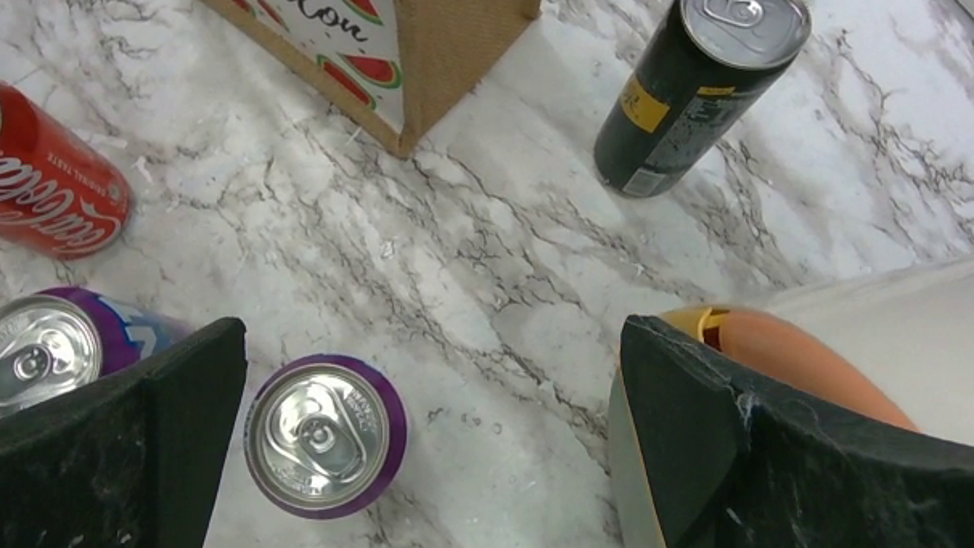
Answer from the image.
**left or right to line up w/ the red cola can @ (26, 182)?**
left

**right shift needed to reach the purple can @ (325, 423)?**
no

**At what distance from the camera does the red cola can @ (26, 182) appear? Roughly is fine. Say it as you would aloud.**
twenty-eight centimetres

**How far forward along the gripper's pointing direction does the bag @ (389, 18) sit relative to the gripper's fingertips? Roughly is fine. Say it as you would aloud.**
eighteen centimetres

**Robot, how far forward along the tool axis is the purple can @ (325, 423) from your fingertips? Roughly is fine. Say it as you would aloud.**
two centimetres

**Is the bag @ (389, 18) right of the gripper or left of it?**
left

